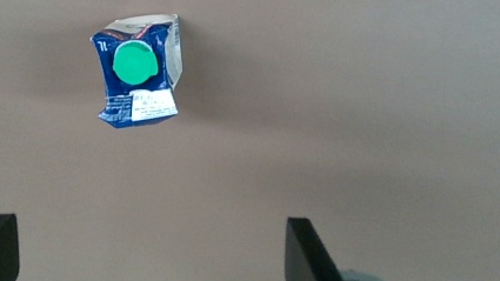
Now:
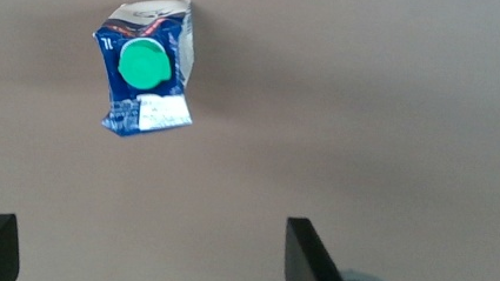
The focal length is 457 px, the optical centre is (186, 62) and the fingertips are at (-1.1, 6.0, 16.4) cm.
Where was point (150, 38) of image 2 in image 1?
[139, 40]
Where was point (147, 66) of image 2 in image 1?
[138, 64]
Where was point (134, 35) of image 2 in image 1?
[126, 39]
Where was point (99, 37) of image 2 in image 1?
[95, 40]
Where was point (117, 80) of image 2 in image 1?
[111, 78]
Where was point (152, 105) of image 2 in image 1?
[143, 99]
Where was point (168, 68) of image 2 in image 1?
[156, 66]
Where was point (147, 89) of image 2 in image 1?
[138, 85]
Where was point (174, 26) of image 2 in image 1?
[161, 30]
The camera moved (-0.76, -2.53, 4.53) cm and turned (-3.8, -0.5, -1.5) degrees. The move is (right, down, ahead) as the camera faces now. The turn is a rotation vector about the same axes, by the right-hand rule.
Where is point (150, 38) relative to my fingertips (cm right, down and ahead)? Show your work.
Match in image 1: (139, 40)
Lens distortion: small
With the camera's turn undone = (139, 40) rotated by (3.8, 0.5, 1.5) degrees = (144, 8)
Shift in y = 8 - 38 = -30 px
Pixels from centre = 8 - 62 = -54 px
Depth = (focal length * move down - pixels from centre * move ahead) / shift = (457 * (-2.53) - (-54) * 4.53) / (-30) = (-1156.21 - (-244.62)) / (-30) = -911.59 / (-30) = 30.4 cm
Right of the camera = (x - centre x) * depth / focal length = (150 - 186) * 30.4 / 457 = -2.4 cm
Down from the camera = (y - centre y) * depth / focal length = (38 - 62) * 30.4 / 457 = -1.6 cm
From the fingertips = (right, down, depth) - fingertips = (-2.4, -1.6, 30.4) - (-1.1, 6.0, 16.4) = (-1.3, -7.6, 14.0) cm
Would closing now pinch that exact spot? no
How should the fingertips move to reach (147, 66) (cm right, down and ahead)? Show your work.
Match in image 1: (138, 64)
Lens distortion: small
With the camera's turn undone = (138, 64) rotated by (3.8, 0.5, 1.5) degrees = (142, 32)
Shift in y = 32 - 66 = -34 px
Pixels from centre = 32 - 62 = -30 px
Depth = (focal length * move down - pixels from centre * move ahead) / shift = (457 * (-2.53) - (-30) * 4.53) / (-34) = (-1156.21 - (-135.9)) / (-34) = -1020.31 / (-34) = 30.0 cm
Right of the camera = (x - centre x) * depth / focal length = (147 - 186) * 30.0 / 457 = -2.6 cm
Down from the camera = (y - centre y) * depth / focal length = (66 - 62) * 30.0 / 457 = 0.3 cm
From the fingertips = (right, down, depth) - fingertips = (-2.6, 0.3, 30.0) - (-1.1, 6.0, 16.4) = (-1.5, -5.7, 13.6) cm
Would closing now pinch that exact spot? no
